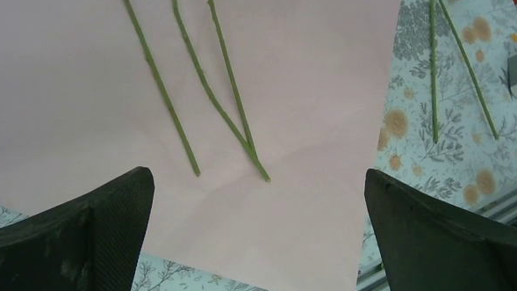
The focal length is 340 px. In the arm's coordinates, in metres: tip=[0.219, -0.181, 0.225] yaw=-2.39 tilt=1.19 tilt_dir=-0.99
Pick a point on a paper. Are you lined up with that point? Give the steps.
Paper: at (71, 111)
Going straight down, the gripper lands at: (177, 206)
Gap right in the picture ≈ -0.105 m
Gap up in the picture ≈ 0.084 m
Picture right, in the arm's axes = (cos(yaw), sin(yaw)) = (cos(-2.39), sin(-2.39)) = (-0.731, -0.683)
Picture up, in the arm's axes = (-sin(yaw), cos(yaw)) = (0.683, -0.731)
Move = gap right × picture right + gap up × picture up = -0.105 × (-0.731, -0.683) + 0.084 × (0.683, -0.731) = (0.134, 0.010) m
Goal = tip + move = (0.219, -0.181) + (0.134, 0.010) = (0.353, -0.171) m
Distance to move = √(0.134² + 0.010²) = 0.134 m
Lined up (within 0.02 m)? 0.134 ≥ 0.02, so no
